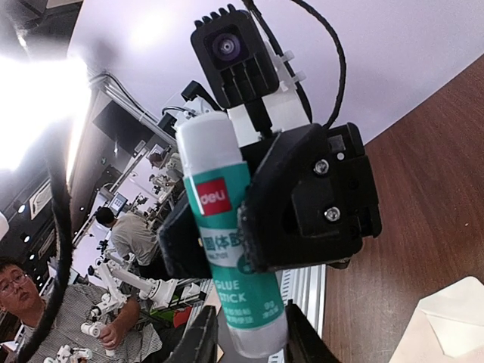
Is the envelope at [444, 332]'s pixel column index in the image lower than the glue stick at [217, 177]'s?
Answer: no
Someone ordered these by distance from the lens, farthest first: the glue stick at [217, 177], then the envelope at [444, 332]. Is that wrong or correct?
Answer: wrong
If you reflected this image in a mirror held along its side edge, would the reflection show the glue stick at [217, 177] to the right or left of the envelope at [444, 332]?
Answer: right
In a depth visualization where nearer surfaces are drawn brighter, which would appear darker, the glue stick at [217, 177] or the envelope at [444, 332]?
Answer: the envelope
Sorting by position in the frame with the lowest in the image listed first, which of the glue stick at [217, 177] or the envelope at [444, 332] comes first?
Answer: the envelope
